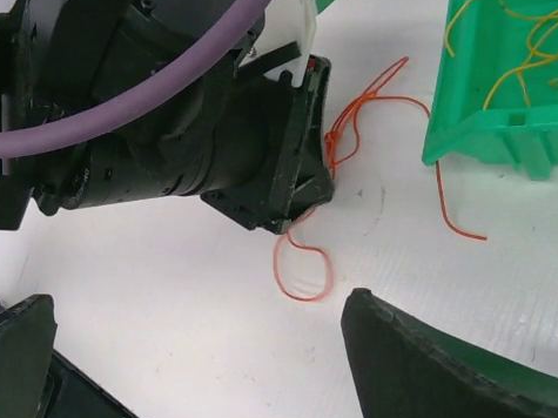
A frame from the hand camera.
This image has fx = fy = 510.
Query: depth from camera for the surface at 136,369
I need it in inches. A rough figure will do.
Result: It's roughly 17 in from the lens.
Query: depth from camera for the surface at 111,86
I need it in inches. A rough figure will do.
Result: It's roughly 7 in from the lens.
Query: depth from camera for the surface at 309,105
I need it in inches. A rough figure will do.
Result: It's roughly 10 in from the lens.
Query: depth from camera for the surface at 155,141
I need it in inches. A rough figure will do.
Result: It's roughly 8 in from the lens.
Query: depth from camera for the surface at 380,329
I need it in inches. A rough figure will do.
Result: It's roughly 5 in from the lens.
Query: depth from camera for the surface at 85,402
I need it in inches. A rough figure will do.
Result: It's roughly 18 in from the lens.
